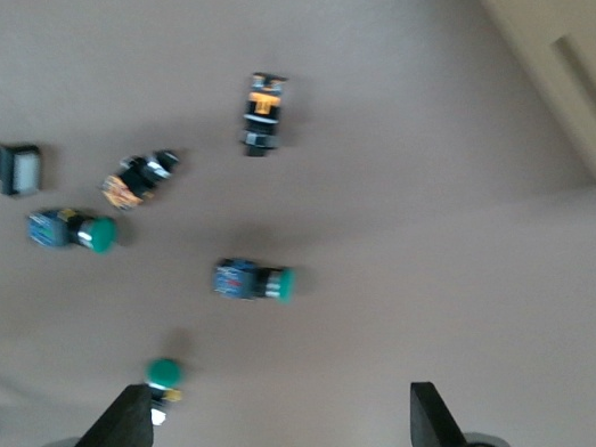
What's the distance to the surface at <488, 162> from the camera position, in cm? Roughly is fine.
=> The depth of the surface at <488, 162> is 43 centimeters.
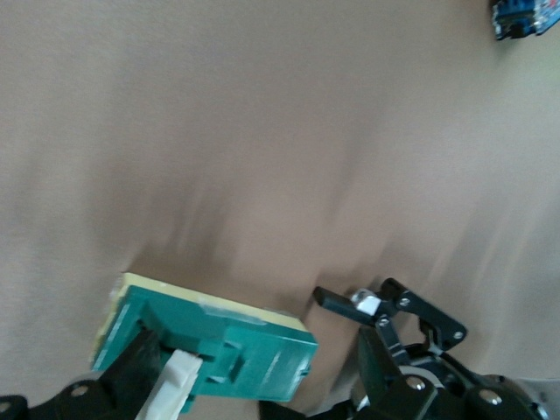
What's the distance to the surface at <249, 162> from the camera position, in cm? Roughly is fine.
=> The depth of the surface at <249, 162> is 19 centimeters.
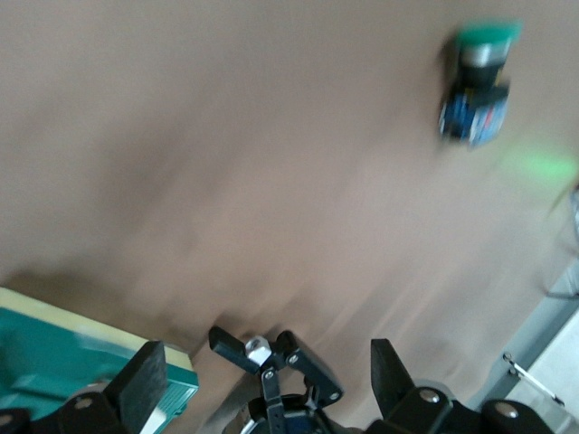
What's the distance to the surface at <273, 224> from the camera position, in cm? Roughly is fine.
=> The depth of the surface at <273, 224> is 22 centimeters.
